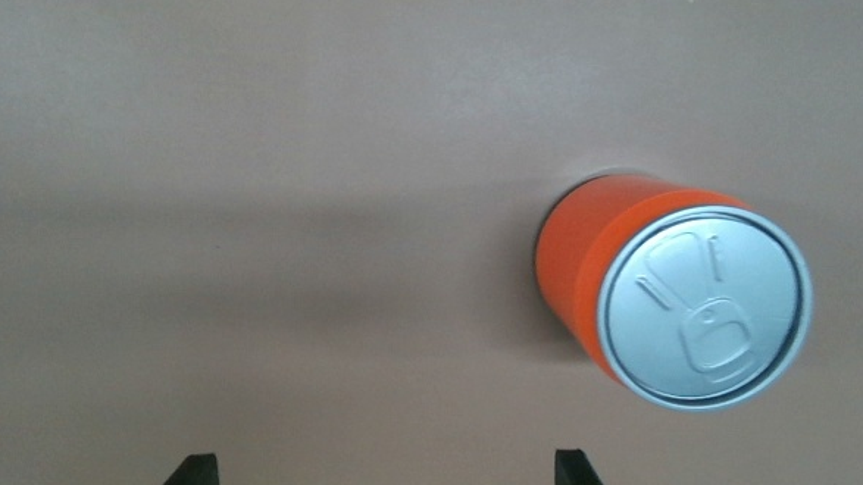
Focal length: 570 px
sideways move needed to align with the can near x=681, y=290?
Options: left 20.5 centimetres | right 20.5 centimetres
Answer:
right 20.5 centimetres
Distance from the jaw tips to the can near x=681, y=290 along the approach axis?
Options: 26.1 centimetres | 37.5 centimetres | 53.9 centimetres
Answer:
26.1 centimetres
